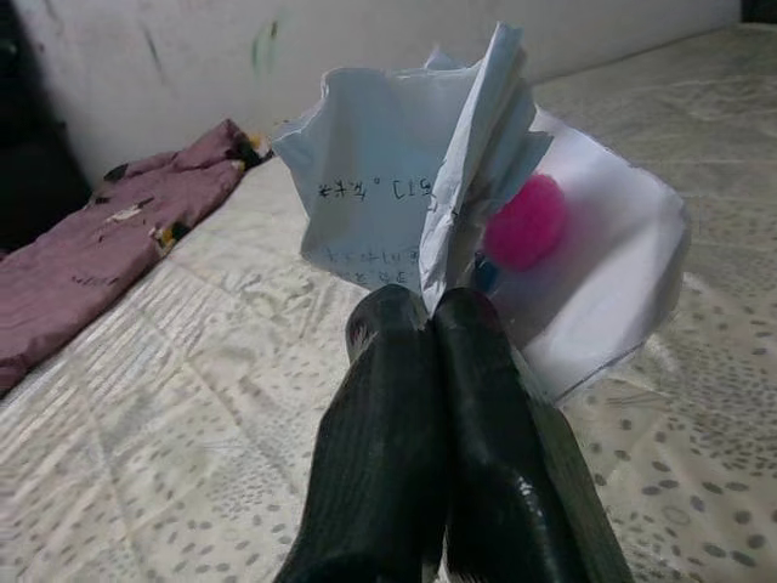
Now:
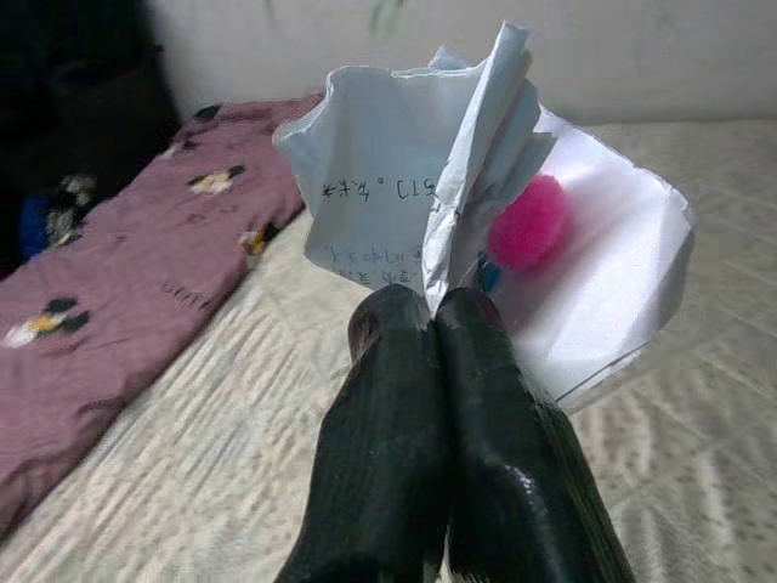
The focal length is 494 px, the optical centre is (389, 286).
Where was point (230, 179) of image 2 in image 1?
[138, 208]
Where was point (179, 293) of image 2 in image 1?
[89, 281]
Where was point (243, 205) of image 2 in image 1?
[151, 218]
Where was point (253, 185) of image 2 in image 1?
[161, 206]
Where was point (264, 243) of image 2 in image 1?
[175, 239]
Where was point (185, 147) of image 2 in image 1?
[97, 202]
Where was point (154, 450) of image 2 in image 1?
[64, 382]
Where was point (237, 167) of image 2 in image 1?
[145, 200]
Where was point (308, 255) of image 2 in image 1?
moved
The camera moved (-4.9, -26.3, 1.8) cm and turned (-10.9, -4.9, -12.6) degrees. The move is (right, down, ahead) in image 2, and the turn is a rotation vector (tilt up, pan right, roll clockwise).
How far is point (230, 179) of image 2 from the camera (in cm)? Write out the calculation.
Match in image 1: (138, 208)
Lens distortion: small
With the camera's turn undone = (138, 208) rotated by (10.9, 4.9, 12.6) degrees = (209, 62)
Shift in y = 62 - 179 = -117 px
Pixels from centre = 62 - 286 = -224 px
Depth = (focal length × move down - pixels from centre × move ahead) / shift = (494 × (-26.3) - (-224) × 1.8) / (-117) = (-12992.2 - (-403.2)) / (-117) = -12589 / (-117) = 107.6 cm
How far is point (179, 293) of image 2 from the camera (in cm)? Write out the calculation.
Match in image 1: (89, 281)
Lens distortion: small
With the camera's turn undone = (89, 281) rotated by (10.9, 4.9, 12.6) degrees = (154, 128)
Shift in y = 128 - 293 = -165 px
Pixels from centre = 128 - 286 = -158 px
Depth = (focal length × move down - pixels from centre × move ahead) / shift = (494 × (-26.3) - (-158) × 1.8) / (-165) = (-12992.2 - (-284.4)) / (-165) = -12707.8 / (-165) = 77.0 cm
